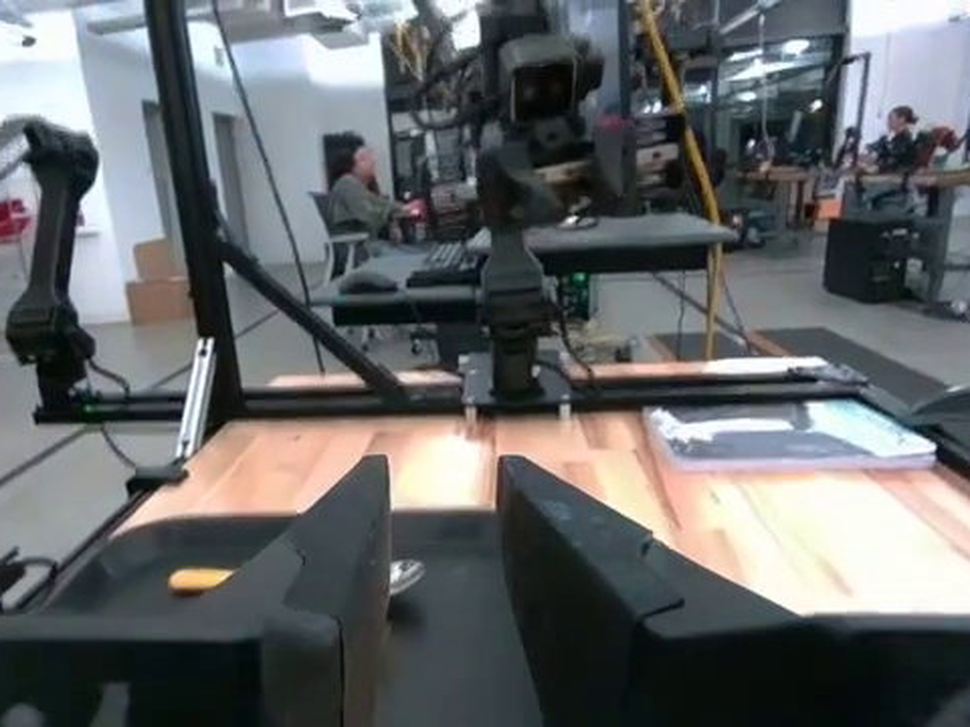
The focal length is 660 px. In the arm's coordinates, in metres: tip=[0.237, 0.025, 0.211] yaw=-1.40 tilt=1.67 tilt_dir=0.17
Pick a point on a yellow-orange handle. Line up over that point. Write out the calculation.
Yellow-orange handle: pixel (188, 578)
Going straight down, the gripper lands: below the image
Offset right in the image ≈ -0.174 m
Offset up in the image ≈ 0.321 m
Image right, in the arm's axes = (cos(yaw), sin(yaw)) = (cos(-1.40), sin(-1.40)) = (0.170, -0.985)
Image up, in the arm's axes = (-sin(yaw), cos(yaw)) = (0.985, 0.170)
Move = offset right · image right + offset up · image up = -0.174 · (0.170, -0.985) + 0.321 · (0.985, 0.170) = (0.287, 0.226) m
Goal = tip + move = (0.237, 0.025) + (0.287, 0.226) = (0.524, 0.251) m
Distance to move = √(0.287² + 0.226²) = 0.365 m
Lined up to begin with (within 0.02 m)? 0.365 ≥ 0.02, so no
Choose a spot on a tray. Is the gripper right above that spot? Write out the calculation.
Tray: pixel (455, 685)
Going straight down, the gripper lands: below the image
Offset right in the image ≈ 0.011 m
Offset up in the image ≈ 0.206 m
Image right, in the arm's axes = (cos(yaw), sin(yaw)) = (cos(-1.40), sin(-1.40)) = (0.170, -0.985)
Image up, in the arm's axes = (-sin(yaw), cos(yaw)) = (0.985, 0.170)
Move = offset right · image right + offset up · image up = 0.011 · (0.170, -0.985) + 0.206 · (0.985, 0.170) = (0.205, 0.024) m
Goal = tip + move = (0.237, 0.025) + (0.205, 0.024) = (0.442, 0.049) m
Distance to move = √(0.205² + 0.024²) = 0.206 m
Lined up (within 0.02 m)? 0.206 ≥ 0.02, so no
